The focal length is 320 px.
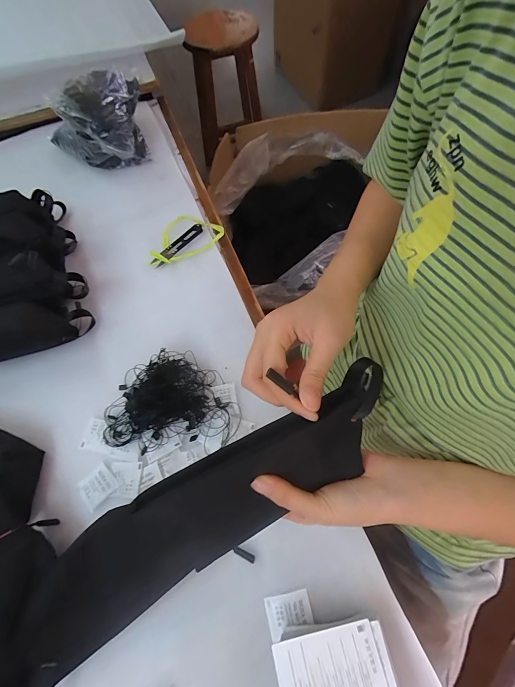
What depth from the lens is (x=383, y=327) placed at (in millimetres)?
323

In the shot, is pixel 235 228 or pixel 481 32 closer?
pixel 481 32

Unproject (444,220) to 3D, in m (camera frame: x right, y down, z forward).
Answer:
(0.129, -0.085, 0.222)

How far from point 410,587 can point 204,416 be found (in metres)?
0.321

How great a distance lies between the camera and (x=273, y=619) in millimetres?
311

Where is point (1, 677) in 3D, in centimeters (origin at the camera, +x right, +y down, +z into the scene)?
(-23.7, 30.9, 29.8)

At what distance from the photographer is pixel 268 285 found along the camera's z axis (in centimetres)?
62.7

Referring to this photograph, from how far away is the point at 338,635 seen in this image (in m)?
0.284

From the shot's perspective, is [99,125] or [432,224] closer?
[432,224]

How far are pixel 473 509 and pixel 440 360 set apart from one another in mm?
120

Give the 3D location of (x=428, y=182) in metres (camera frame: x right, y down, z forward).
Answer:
(0.123, -0.115, 0.231)

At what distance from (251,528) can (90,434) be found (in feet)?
0.828

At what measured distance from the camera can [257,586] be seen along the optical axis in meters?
0.324

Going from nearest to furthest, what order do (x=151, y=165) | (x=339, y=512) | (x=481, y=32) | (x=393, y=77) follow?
(x=481, y=32) → (x=339, y=512) → (x=151, y=165) → (x=393, y=77)

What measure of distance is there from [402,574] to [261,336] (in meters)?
0.360

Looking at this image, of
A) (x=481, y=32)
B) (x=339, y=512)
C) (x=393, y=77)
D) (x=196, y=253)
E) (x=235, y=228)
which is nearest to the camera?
(x=481, y=32)

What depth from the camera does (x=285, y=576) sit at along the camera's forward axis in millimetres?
326

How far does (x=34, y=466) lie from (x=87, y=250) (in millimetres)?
345

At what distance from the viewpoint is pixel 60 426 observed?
0.418 meters

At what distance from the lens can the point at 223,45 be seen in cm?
114.0

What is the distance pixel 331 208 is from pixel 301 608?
1012mm

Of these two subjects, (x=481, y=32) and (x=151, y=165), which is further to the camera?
(x=151, y=165)

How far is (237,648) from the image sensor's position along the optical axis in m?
0.310
